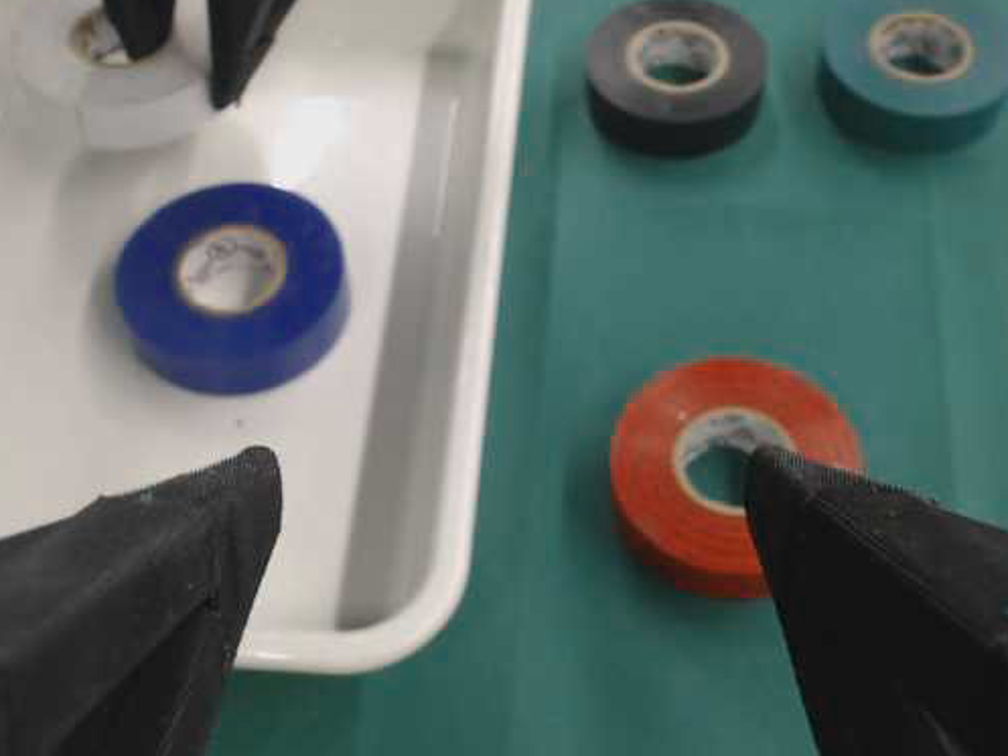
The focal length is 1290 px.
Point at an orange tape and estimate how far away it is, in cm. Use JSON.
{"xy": [741, 404], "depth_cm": 39.6}
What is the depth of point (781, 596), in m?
0.151
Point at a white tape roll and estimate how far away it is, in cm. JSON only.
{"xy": [145, 102], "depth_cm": 41.8}
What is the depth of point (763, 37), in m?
0.507
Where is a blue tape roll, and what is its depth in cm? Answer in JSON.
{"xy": [232, 282], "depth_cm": 44.1}
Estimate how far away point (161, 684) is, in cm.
13.7
